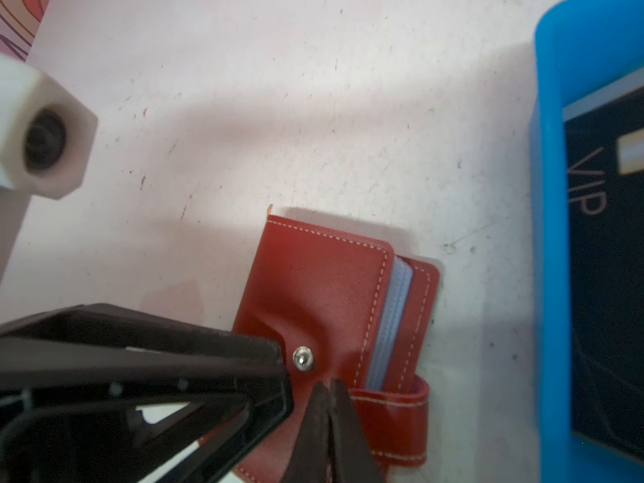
Is point column 478, row 173 less than 0.2 m out from the lens?

Yes

Need depth of point column 226, row 354 from the camera.

The camera is 0.108 m from point column 226, row 354.

How far is point column 182, row 372 from me, looking through this camera?

About 0.076 m.

depth of point column 50, row 191

Close to 0.089 m.

Distance between point column 598, row 366 and point column 50, row 191 please

Roughly 0.173 m.

How long would a straight line from point column 182, row 372 to point column 569, row 21 be?

Close to 0.144 m.

What distance is point column 569, row 21 from the camera at?

I'd estimate 0.076 m.

